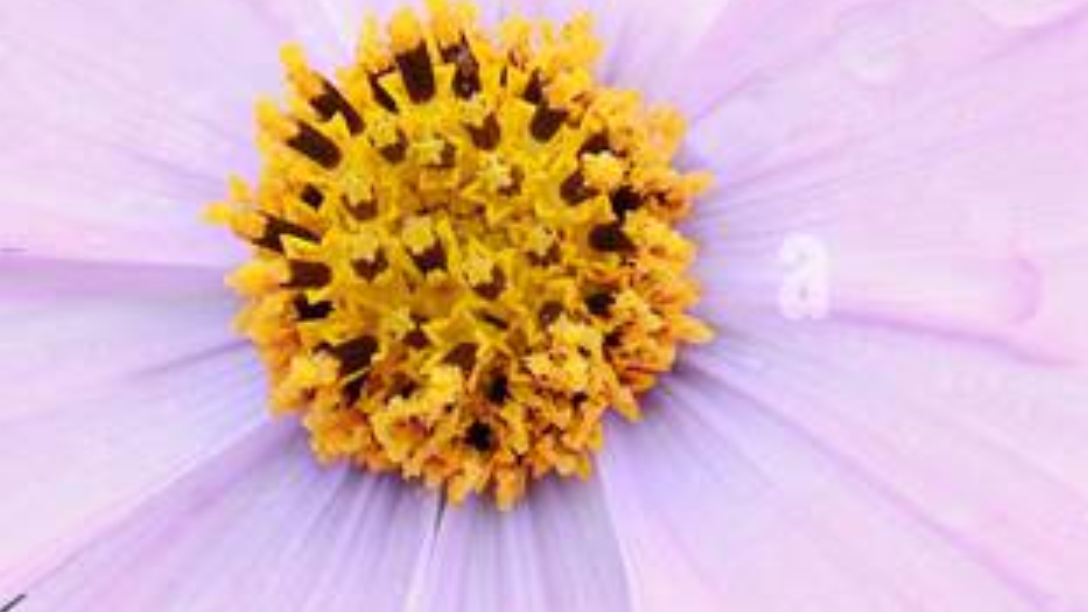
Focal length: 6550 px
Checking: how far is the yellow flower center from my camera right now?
approximately 0.184 meters
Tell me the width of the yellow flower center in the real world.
approximately 0.014 meters
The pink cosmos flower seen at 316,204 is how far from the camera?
approximately 0.189 meters
